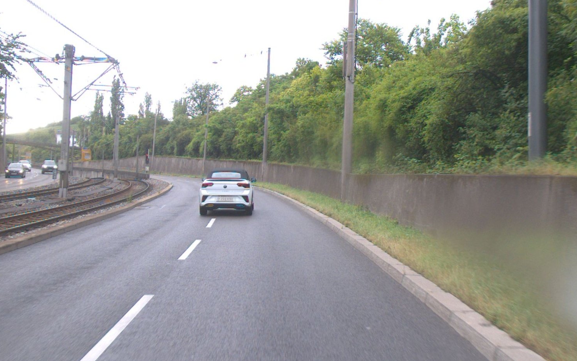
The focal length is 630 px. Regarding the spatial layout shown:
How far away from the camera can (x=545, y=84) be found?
12.0 m

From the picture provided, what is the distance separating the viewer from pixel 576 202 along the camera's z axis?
713 cm

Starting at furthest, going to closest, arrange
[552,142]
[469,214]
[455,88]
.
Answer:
[455,88]
[552,142]
[469,214]

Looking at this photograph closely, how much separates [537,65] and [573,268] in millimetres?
9123

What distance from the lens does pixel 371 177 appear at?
19.7m

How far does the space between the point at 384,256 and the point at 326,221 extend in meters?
7.92

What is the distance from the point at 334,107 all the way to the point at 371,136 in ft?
48.0

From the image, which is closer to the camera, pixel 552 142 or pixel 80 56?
pixel 552 142

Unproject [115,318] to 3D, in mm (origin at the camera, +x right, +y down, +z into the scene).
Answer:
(-1783, 1355, 6540)

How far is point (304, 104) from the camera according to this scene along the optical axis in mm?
46495

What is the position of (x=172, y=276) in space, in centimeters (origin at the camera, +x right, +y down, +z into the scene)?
(-160, 127, 874)

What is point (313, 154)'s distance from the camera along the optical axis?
4159 centimetres

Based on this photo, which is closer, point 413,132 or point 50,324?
point 50,324

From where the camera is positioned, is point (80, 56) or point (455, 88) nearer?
point (455, 88)

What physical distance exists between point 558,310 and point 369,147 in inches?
777

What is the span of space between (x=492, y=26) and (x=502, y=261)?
6.93 meters

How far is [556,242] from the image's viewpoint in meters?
7.48

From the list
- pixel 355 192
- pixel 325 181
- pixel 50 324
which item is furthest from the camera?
pixel 325 181

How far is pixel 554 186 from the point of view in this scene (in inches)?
302

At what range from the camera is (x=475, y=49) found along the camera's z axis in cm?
1416

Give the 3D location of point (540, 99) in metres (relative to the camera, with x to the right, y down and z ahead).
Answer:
(4.86, -1.49, 12.01)

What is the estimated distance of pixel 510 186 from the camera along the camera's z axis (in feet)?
29.6

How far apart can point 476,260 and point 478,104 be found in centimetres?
791
